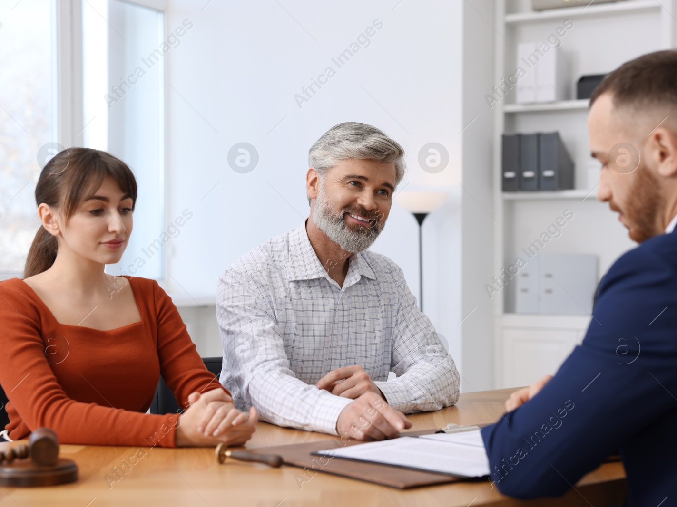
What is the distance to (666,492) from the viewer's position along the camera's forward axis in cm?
97

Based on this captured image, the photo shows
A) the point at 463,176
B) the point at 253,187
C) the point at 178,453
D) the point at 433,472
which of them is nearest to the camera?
the point at 433,472

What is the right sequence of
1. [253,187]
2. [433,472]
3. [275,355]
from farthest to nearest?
1. [253,187]
2. [275,355]
3. [433,472]

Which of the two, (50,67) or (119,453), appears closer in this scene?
(119,453)

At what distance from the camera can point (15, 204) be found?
12.4 feet

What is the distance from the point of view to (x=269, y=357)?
179 cm

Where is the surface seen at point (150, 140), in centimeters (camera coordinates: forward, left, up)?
(467, 120, 72)

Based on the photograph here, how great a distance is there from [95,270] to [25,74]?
8.63 feet

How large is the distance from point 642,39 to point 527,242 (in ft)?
4.10

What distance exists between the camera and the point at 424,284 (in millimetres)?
3912

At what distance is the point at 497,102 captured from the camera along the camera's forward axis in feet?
13.5

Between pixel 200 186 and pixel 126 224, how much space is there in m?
2.99

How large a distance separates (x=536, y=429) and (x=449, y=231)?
2.88 m

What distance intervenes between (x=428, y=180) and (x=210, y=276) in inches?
63.3

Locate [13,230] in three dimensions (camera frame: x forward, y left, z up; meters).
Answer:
(3.79, 1.68, 0.12)

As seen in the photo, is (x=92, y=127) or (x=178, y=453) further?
(x=92, y=127)

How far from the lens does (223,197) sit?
15.0 feet

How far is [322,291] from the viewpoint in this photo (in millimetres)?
2084

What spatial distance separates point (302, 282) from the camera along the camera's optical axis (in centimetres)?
205

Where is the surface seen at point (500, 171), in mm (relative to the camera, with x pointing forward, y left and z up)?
(4062, -896, 453)

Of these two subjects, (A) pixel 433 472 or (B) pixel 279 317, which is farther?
(B) pixel 279 317

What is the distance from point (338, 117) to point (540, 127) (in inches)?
45.7

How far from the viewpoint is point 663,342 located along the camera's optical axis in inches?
36.0
